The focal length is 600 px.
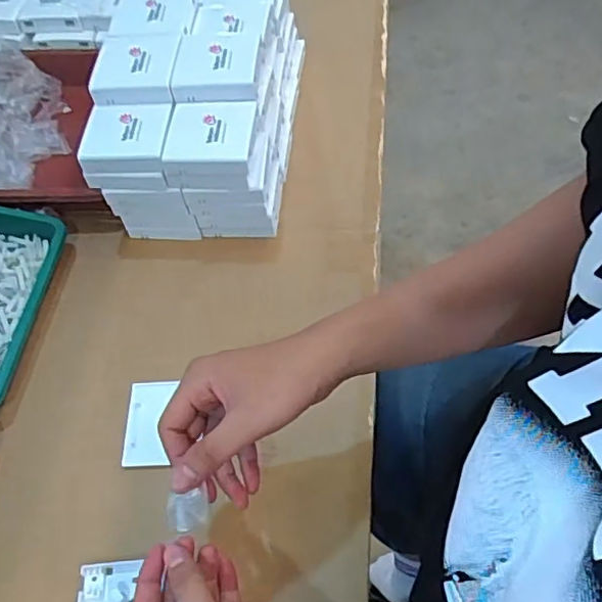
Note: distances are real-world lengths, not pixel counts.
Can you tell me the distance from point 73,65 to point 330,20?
1.293 ft

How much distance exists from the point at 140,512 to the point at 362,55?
77.2 cm

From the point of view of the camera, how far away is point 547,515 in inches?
11.81

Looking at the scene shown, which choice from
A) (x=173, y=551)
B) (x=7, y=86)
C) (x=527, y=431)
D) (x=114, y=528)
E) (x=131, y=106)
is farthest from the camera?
(x=7, y=86)

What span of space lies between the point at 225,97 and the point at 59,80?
344 mm

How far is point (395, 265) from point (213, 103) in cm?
97.8

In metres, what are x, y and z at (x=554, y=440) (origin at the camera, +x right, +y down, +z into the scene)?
(0.122, 0.067, 0.290)

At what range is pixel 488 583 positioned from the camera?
0.340 m

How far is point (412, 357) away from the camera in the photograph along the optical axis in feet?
1.409

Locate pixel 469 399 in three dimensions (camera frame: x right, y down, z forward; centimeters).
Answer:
(15.1, 8.8, 53.8)

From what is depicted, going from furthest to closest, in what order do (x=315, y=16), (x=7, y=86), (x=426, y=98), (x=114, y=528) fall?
1. (x=426, y=98)
2. (x=315, y=16)
3. (x=7, y=86)
4. (x=114, y=528)

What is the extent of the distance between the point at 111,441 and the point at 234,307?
0.191m

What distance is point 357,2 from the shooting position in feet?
3.203

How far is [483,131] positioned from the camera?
1832mm

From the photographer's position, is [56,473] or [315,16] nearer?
[56,473]

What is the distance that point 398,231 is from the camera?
64.47 inches

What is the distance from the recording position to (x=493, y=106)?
1901 millimetres

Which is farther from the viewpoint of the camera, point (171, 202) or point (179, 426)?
point (171, 202)

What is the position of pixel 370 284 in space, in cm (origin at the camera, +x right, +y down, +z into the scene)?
(7.4, -1.6, 65.3)

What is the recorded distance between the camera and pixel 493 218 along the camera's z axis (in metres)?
1.665

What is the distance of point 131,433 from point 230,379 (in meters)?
0.199

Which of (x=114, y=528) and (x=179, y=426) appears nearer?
(x=179, y=426)

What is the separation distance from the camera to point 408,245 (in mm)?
1605
